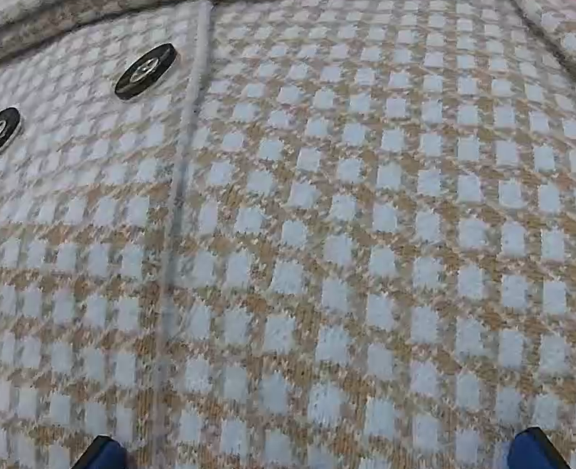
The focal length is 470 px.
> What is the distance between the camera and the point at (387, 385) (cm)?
About 10.1 cm.
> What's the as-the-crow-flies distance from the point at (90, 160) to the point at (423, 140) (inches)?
It comes to 4.1 in.
